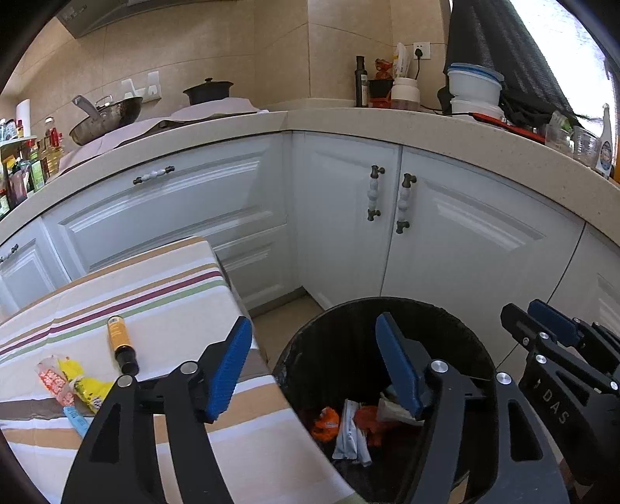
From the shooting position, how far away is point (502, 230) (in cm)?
27.2

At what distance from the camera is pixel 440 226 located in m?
0.37

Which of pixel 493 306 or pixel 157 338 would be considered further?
pixel 493 306

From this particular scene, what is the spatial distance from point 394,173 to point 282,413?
1.389 feet

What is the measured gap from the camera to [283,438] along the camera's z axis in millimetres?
121

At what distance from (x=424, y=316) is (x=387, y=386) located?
16.0cm

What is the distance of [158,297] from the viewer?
0.23 metres

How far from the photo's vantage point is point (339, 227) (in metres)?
0.63

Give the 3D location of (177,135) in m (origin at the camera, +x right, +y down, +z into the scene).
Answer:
(-0.342, -0.314, 0.465)

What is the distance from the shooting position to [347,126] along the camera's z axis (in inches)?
17.13

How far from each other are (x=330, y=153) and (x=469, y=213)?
0.36 m

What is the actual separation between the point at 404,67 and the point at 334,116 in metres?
0.60

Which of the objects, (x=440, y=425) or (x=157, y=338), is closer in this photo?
(x=440, y=425)

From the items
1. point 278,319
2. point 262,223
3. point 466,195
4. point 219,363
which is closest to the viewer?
point 219,363

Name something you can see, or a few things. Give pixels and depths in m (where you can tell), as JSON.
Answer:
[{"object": "striped table", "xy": [162, 279], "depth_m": 0.260}, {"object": "stone counter", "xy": [465, 136], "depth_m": 0.245}, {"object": "small amber bottle", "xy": [121, 341], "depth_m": 0.155}, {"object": "black trash bin", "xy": [457, 329], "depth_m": 0.274}, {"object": "pot", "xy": [207, 91], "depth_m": 0.635}, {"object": "blue strip", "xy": [77, 420]}]

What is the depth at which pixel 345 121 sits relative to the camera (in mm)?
432

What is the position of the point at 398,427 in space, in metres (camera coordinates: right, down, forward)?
(0.137, 0.271, 0.298)

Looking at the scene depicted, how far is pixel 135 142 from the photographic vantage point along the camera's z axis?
1.328 feet
